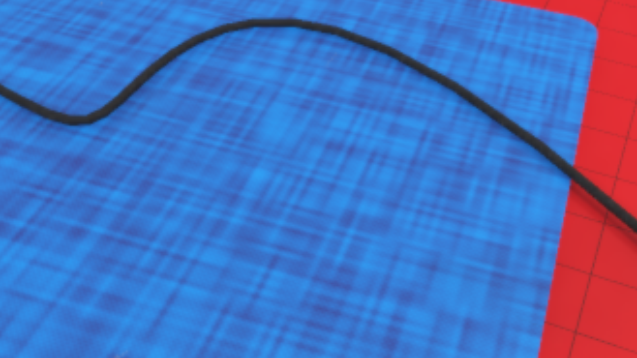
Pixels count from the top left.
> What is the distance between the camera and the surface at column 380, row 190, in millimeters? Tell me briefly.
Close to 293 mm.
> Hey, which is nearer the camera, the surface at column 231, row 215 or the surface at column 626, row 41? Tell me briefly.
Going with the surface at column 231, row 215.
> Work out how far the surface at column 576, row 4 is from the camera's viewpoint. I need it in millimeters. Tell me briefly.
397 mm from the camera.
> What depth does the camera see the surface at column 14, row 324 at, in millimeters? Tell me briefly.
Maybe 247 mm.
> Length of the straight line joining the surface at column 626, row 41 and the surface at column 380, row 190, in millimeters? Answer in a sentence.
That's roughly 161 mm.
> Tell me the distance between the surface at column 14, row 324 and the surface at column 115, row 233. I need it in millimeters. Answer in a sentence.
The distance is about 45 mm.
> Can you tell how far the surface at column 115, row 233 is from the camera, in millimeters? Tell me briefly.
276 mm or so.
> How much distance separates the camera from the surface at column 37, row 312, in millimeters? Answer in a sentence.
The depth is 251 mm.
